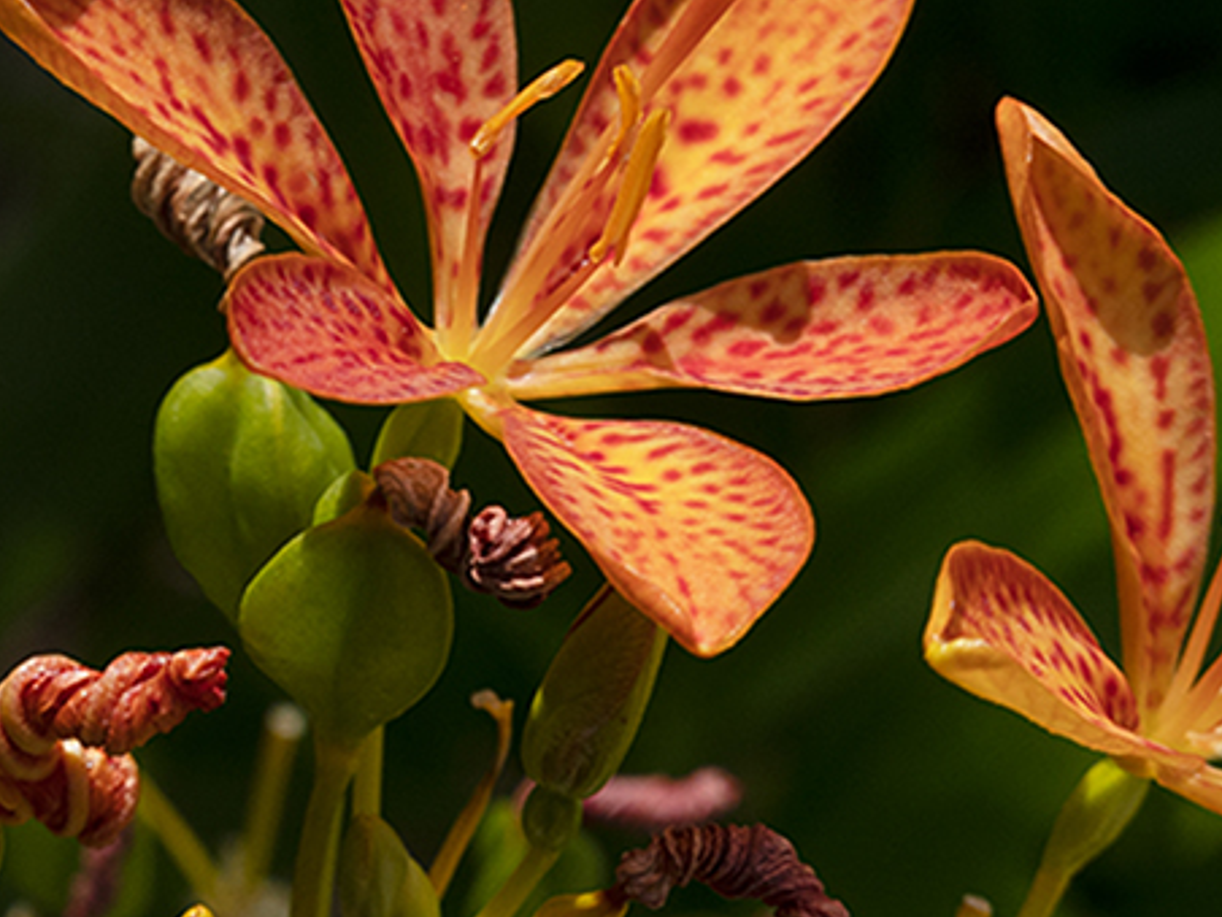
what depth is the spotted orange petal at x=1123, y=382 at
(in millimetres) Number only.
149

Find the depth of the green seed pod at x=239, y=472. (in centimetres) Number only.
14.2

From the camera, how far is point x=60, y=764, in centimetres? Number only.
13.5

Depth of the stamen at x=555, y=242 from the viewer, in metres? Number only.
0.154

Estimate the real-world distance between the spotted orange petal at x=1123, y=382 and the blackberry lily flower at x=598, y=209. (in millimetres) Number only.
28

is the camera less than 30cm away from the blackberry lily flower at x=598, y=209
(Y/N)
Y.

